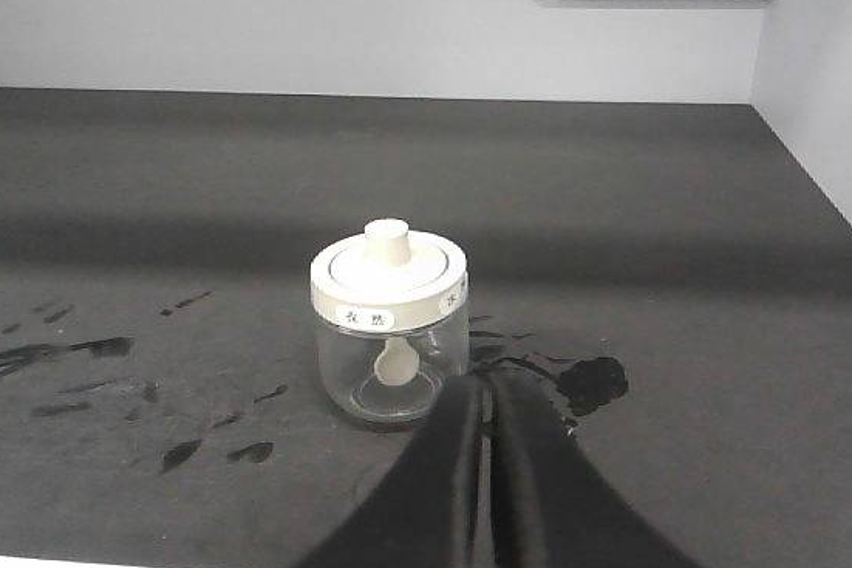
Q1. Which side of the jar located at (390, 324), right or left in the image, would need padding to protect it from a sideways knock against the dark blot located at (589, 381)?
A1. right

Q2. If the jar located at (390, 324) is tapped gently on its left side as the camera sees it, so it shifts a bit, are the dark blot located at (589, 381) and the jar located at (390, 324) further apart or closer together afterwards?
A2. closer together

